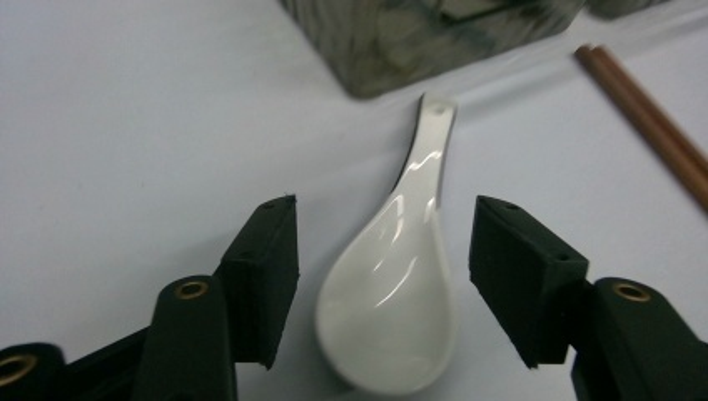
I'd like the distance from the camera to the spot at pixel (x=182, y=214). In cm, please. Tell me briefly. The distance between the lens and the spot at pixel (x=182, y=214) is 13.8 cm.
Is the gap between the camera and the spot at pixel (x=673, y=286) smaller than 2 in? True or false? false
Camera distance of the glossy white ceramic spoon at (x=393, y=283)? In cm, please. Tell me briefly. The distance between the lens and the glossy white ceramic spoon at (x=393, y=283) is 12.0 cm.
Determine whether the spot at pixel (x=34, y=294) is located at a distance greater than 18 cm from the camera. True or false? false
